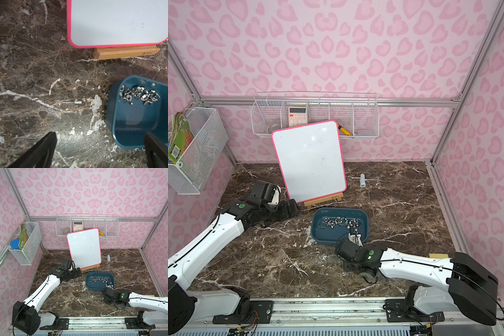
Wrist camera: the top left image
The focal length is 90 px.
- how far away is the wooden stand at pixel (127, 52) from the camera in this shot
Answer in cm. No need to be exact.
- 21 centimeters.
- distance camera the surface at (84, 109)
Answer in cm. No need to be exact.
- 25 centimeters.
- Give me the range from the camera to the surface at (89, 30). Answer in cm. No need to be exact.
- 16 centimeters.
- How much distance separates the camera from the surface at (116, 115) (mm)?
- 267 millimeters.
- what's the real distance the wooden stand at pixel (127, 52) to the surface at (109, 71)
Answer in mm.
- 71 millimeters.
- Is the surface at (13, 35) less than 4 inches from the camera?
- No.
